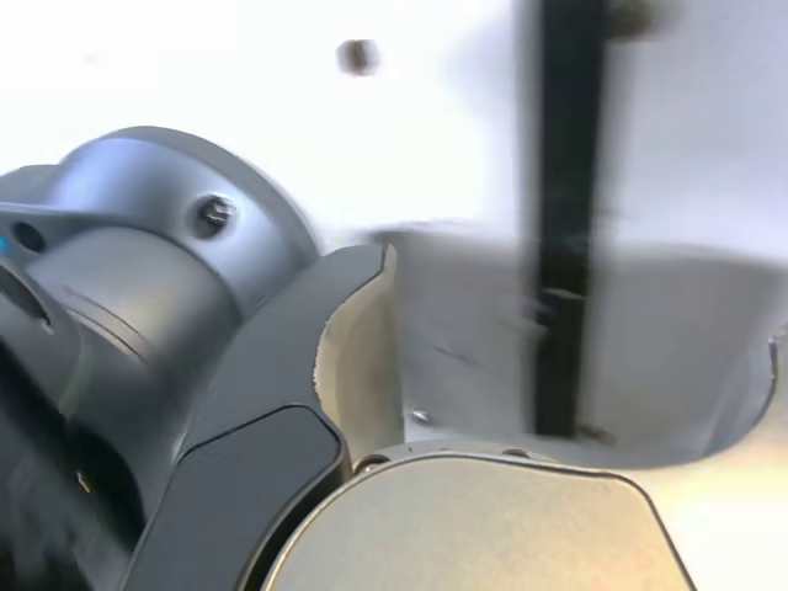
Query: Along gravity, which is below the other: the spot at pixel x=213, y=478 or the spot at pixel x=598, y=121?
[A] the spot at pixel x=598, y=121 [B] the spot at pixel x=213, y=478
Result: A
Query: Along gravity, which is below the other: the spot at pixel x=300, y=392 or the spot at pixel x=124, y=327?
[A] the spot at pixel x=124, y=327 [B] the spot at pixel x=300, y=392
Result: A
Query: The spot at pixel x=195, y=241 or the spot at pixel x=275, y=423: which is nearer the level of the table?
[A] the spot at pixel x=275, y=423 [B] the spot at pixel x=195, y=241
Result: B
